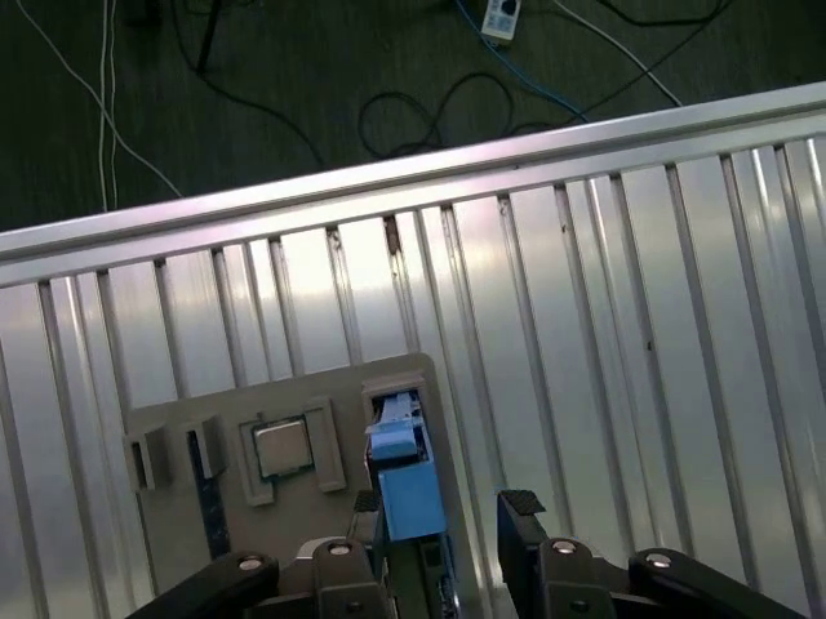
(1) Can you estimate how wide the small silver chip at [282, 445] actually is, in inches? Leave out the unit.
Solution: 1.3
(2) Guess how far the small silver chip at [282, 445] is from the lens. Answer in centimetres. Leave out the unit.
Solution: 32.8
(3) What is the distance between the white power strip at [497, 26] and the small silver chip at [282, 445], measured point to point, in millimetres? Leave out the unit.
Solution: 1188
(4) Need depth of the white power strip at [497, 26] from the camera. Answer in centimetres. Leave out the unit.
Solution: 119.2
